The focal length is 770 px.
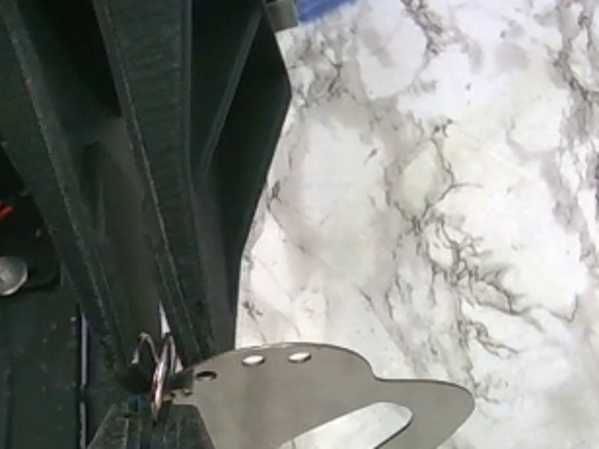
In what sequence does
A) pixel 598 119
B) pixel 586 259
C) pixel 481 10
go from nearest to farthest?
pixel 586 259, pixel 598 119, pixel 481 10

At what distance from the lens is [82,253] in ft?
0.460

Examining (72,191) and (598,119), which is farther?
(598,119)

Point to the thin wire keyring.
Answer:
[162,368]

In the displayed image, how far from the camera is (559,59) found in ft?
1.811

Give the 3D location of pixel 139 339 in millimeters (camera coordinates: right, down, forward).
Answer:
(-32, 23, 147)

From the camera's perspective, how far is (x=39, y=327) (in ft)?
1.502

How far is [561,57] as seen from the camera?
0.553 m

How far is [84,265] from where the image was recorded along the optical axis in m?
0.140

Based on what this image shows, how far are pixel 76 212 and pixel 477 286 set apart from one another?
346 millimetres

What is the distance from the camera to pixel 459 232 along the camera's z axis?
0.477 meters

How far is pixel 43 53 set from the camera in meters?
0.142

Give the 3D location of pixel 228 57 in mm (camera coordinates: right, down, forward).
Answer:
(-15, -34, 162)

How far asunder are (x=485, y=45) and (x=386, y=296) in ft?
0.697

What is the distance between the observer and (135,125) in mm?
136

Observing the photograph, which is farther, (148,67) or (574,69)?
(574,69)

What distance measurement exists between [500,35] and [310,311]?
253 mm

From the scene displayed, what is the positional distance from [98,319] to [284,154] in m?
0.388
